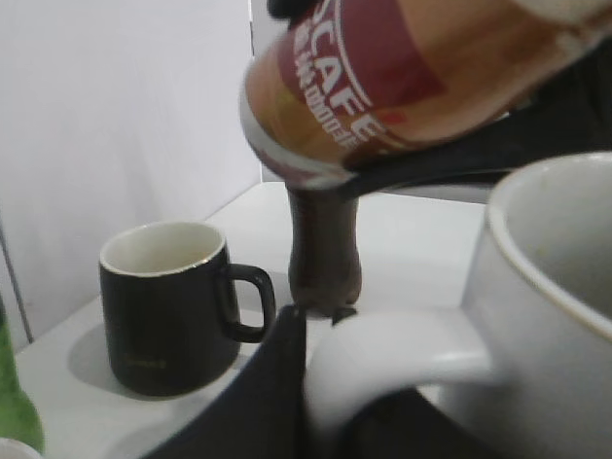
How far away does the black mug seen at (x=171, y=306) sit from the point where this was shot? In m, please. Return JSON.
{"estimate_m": 0.293}

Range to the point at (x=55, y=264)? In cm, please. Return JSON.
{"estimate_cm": 37.7}

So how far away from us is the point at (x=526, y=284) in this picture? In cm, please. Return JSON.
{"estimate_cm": 7.1}

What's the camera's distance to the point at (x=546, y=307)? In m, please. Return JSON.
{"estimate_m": 0.068}

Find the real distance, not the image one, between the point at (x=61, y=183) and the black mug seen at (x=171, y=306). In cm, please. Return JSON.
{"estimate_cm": 15.6}

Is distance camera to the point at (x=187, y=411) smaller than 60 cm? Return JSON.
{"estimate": true}

